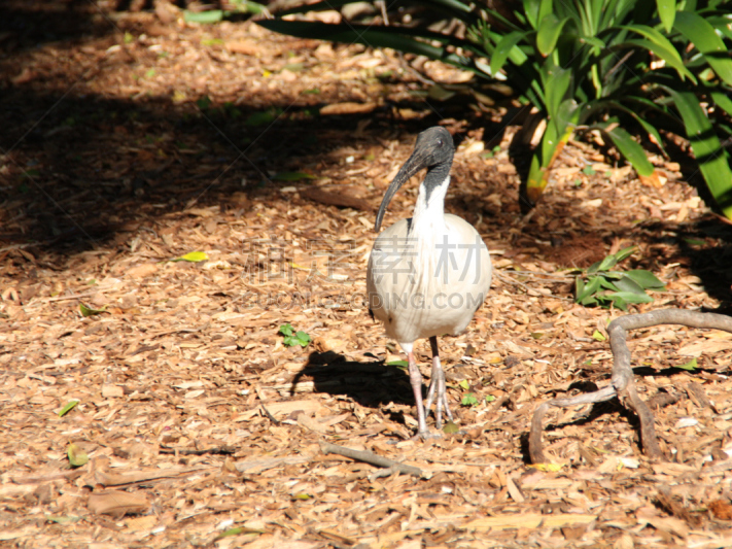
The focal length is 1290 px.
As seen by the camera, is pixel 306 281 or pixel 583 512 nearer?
pixel 583 512

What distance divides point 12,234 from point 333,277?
3347 millimetres

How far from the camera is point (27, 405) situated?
8.66 metres

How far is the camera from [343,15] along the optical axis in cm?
1934

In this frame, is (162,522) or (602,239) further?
(602,239)

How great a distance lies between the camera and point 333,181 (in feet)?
46.8

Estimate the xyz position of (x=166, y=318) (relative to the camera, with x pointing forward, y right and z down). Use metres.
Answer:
(10.71, -1.66, 0.37)

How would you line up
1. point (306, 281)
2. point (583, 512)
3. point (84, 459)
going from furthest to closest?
point (306, 281) > point (84, 459) > point (583, 512)

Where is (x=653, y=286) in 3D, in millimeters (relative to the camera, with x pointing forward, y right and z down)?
(10804, 2412, 104)

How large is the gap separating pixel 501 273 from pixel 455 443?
4030 mm

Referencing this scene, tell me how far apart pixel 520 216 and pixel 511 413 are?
4.99 meters

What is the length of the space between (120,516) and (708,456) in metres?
3.07

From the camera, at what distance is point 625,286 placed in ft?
35.0

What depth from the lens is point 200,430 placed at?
8.16m

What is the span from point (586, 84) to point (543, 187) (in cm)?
143

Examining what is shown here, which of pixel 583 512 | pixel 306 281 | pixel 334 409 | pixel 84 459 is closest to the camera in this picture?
pixel 583 512

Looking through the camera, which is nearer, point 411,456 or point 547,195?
point 411,456

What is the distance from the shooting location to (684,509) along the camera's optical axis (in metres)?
5.95

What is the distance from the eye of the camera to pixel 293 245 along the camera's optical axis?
12.6 m

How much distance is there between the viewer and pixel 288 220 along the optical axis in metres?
13.2

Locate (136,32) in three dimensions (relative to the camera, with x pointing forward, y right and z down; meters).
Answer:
(20.94, -3.74, -3.94)

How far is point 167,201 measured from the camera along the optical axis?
13627 mm

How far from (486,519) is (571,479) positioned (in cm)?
70
